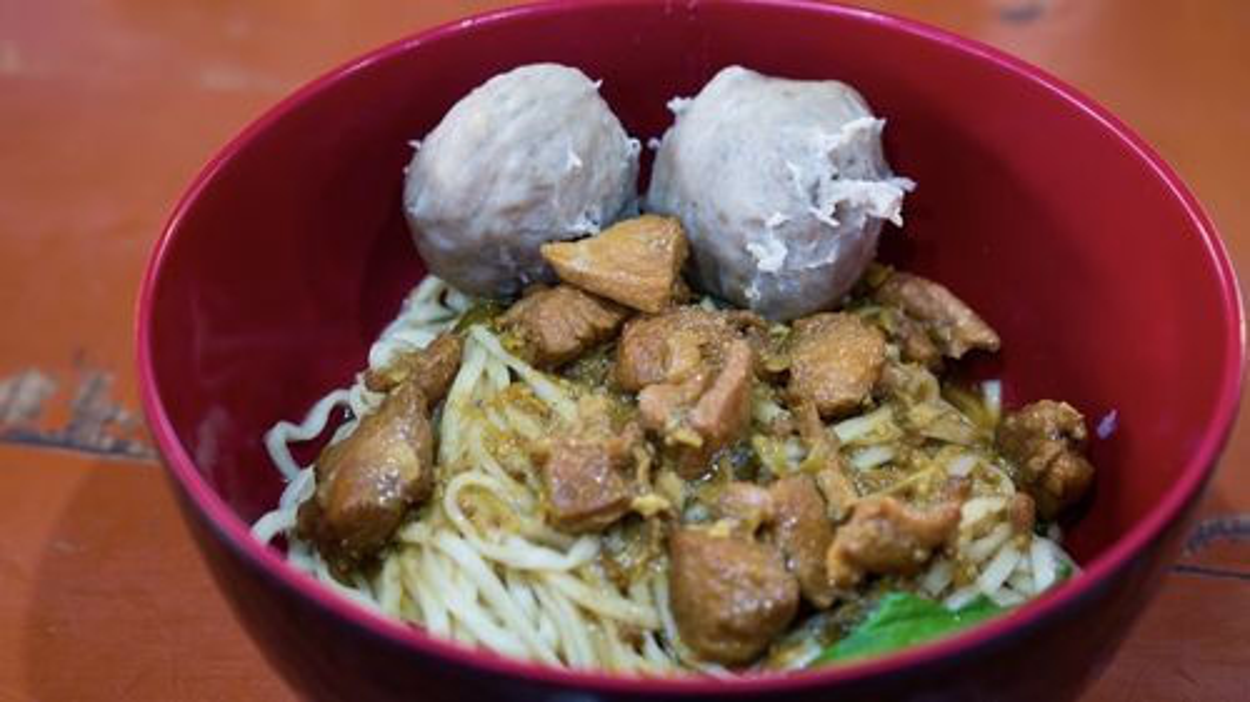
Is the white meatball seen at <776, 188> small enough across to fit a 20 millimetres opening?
no
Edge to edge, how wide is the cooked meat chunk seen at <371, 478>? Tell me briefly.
Close to 16 millimetres.
